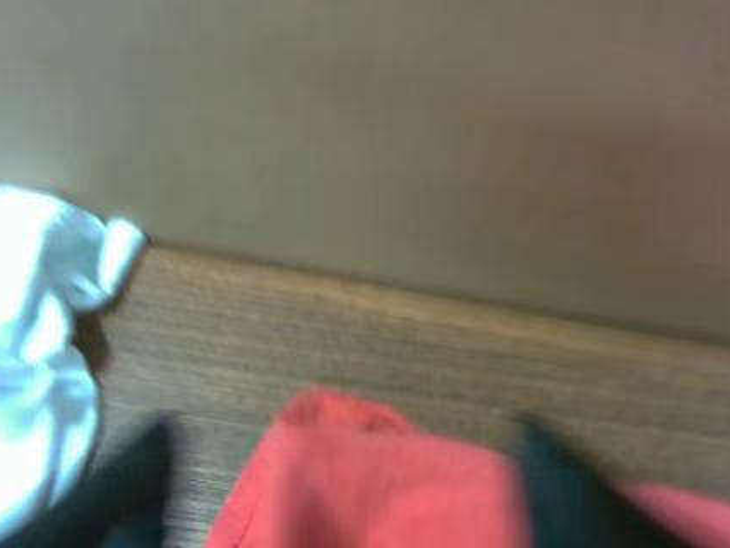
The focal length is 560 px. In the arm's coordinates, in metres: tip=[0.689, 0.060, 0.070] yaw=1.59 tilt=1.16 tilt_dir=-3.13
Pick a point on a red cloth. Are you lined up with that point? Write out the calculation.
Red cloth: at (357, 482)
Going straight down, the gripper lands at: (342, 531)
Gap right in the picture: about 0.003 m
Gap up in the picture: about 0.012 m
Picture right, in the arm's axes = (cos(yaw), sin(yaw)) = (cos(1.59), sin(1.59)) = (-0.019, 1.000)
Picture up, in the arm's axes = (-sin(yaw), cos(yaw)) = (-1.000, -0.019)
Move = gap right * picture right + gap up * picture up = 0.003 * (-0.019, 1.000) + 0.012 * (-1.000, -0.019) = (-0.012, 0.003) m
Goal = tip + move = (0.689, 0.060) + (-0.012, 0.003) = (0.677, 0.063) m
Length of the move = sqrt((-0.012)^2 + 0.003^2) = 0.012 m
Lined up (within 0.02 m)? 0.012 < 0.02, so yes
